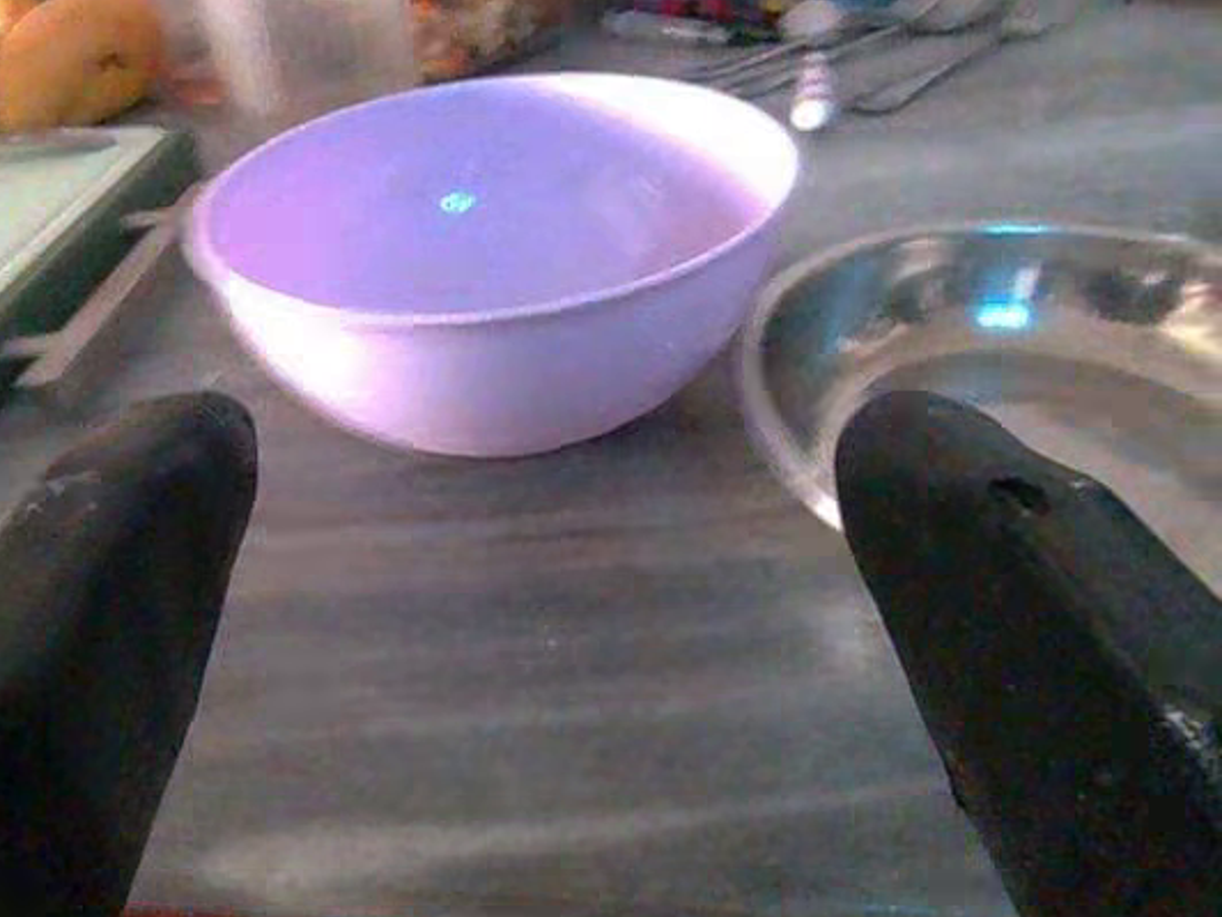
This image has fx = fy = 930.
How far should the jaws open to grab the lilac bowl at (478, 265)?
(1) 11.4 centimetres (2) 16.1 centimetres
(1) 11.4 centimetres
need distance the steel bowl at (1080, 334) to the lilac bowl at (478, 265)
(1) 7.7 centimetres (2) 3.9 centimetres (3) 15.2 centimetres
(3) 15.2 centimetres
